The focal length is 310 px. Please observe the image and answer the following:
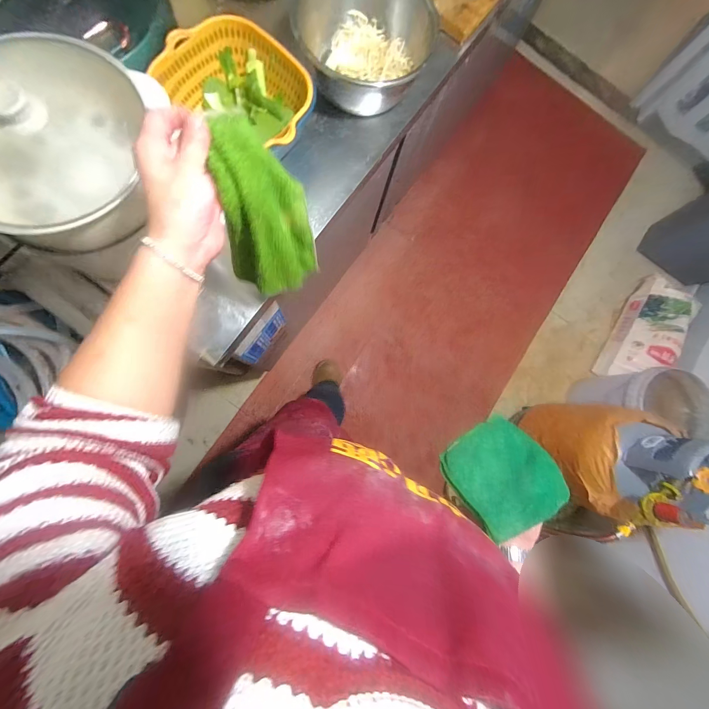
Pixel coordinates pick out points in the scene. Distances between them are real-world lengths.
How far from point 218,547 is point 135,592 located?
0.038 meters

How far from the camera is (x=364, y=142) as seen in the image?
25.46 inches

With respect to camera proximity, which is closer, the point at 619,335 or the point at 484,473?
the point at 484,473

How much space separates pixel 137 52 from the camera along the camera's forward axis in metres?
0.553

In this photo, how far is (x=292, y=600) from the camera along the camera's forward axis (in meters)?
0.157

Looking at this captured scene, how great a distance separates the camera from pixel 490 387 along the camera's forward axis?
1395 mm

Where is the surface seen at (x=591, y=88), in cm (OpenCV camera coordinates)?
(141.1, -158.2, 185.4)

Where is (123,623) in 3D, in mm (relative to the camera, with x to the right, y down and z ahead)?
(-99, 115, 133)

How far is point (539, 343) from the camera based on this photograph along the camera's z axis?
1467 mm

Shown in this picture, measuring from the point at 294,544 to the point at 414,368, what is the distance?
126.4 cm

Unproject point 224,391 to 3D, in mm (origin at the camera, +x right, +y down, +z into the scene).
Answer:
(-540, 155, 1295)

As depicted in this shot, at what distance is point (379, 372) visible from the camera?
4.548 feet

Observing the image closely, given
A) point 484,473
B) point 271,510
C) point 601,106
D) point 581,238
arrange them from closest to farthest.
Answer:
point 271,510
point 484,473
point 581,238
point 601,106

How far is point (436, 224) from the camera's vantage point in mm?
1554

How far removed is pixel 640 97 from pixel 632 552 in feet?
7.097

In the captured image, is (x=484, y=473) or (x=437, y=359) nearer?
(x=484, y=473)

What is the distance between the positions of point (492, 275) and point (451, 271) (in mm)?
194

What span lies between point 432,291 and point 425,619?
140.1 centimetres

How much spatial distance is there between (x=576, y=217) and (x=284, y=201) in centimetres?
172.5

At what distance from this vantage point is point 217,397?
128.2 centimetres

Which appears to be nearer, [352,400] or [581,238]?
[352,400]

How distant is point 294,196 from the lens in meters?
0.398

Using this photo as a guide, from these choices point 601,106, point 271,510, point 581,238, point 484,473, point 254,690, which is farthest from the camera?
point 601,106
